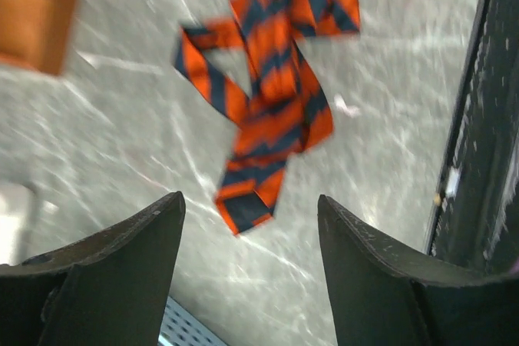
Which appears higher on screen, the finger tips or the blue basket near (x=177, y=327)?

the finger tips

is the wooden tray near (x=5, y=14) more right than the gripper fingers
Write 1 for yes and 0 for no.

0

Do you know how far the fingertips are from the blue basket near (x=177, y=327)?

25.7 cm

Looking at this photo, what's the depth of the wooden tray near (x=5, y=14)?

37.6 cm

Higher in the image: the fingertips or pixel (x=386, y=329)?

the fingertips

